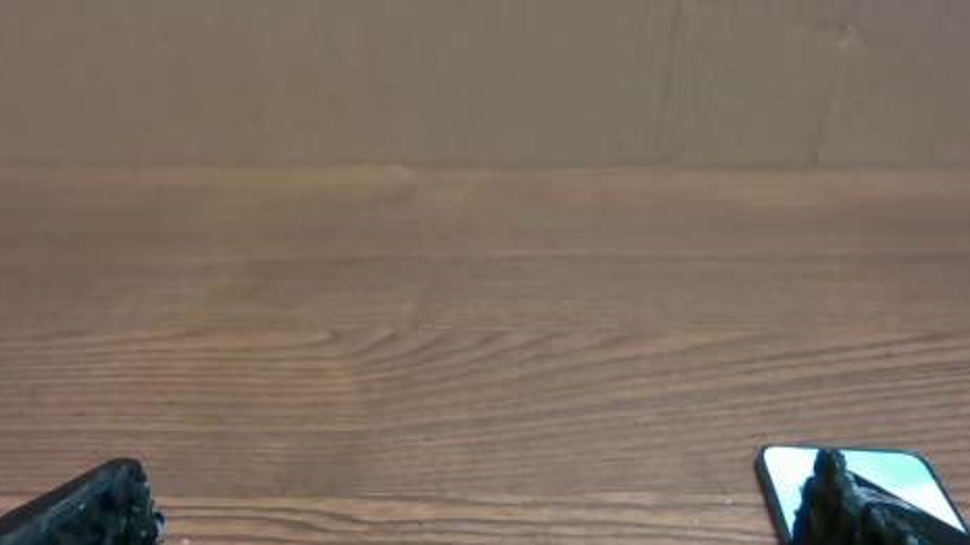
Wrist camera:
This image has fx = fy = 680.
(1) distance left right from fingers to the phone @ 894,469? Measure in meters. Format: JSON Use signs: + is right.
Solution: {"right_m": 0.182}
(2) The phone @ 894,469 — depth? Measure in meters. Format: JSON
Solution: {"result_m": 0.300}
